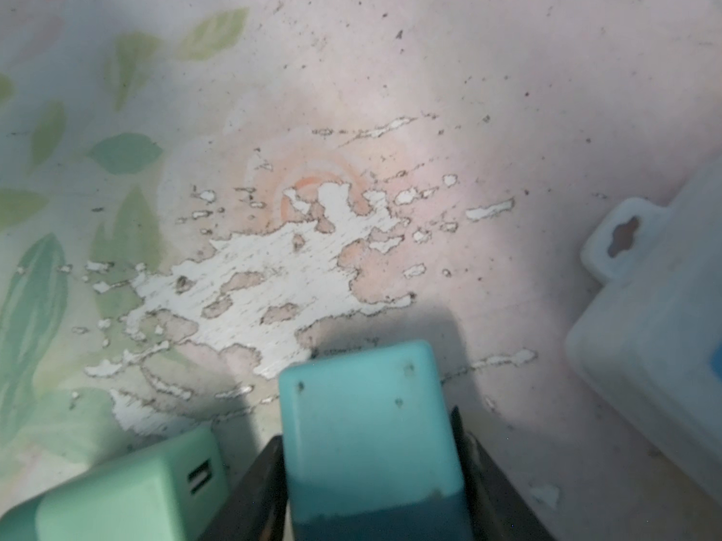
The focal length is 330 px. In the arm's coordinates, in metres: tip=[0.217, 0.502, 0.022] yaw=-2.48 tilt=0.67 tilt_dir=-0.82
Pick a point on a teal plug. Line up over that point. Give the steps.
Teal plug: at (356, 398)
Spot straight below the gripper: (362, 451)
Offset right in the image ~ 0.000 m
Offset up in the image ~ 0.016 m
Image right, in the arm's axes = (cos(yaw), sin(yaw)) = (cos(-2.48), sin(-2.48)) = (-0.789, -0.614)
Image up, in the arm's axes = (-sin(yaw), cos(yaw)) = (0.614, -0.789)
Move = offset right * image right + offset up * image up = 0.000 * (-0.789, -0.614) + 0.016 * (0.614, -0.789) = (0.010, -0.013) m
New position = tip + move = (0.217, 0.502) + (0.010, -0.013) = (0.227, 0.489) m
Length of the move = sqrt(0.010**2 + (-0.013)**2) = 0.016 m
Lined up already (within 0.02 m)? 0.016 < 0.02, so yes
